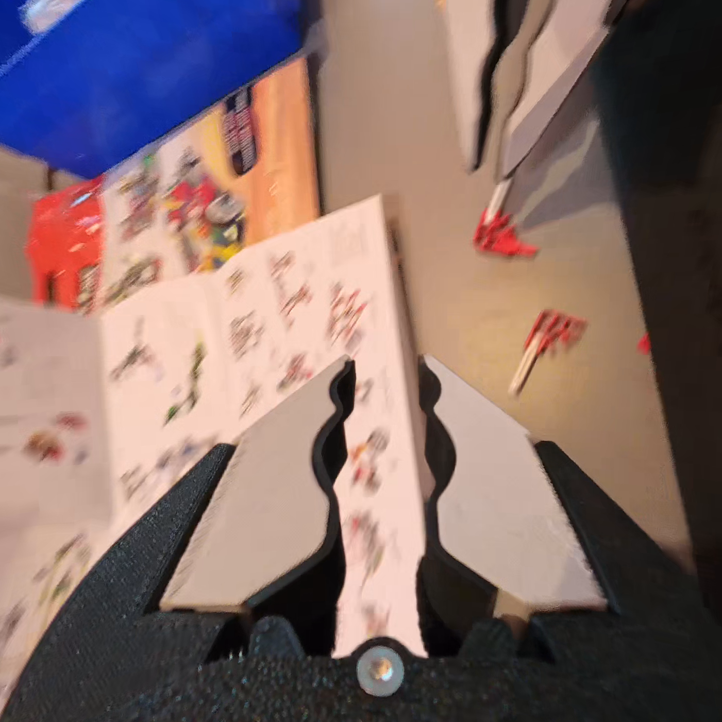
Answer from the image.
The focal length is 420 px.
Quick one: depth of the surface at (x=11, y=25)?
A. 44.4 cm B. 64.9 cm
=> A
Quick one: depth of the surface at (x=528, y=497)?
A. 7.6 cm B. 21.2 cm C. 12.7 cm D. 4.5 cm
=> A
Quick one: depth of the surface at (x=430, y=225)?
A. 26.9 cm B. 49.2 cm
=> A
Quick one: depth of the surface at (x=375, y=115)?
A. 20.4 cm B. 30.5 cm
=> B
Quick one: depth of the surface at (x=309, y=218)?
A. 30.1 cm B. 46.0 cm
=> A
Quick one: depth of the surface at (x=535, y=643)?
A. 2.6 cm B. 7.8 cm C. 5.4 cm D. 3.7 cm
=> C
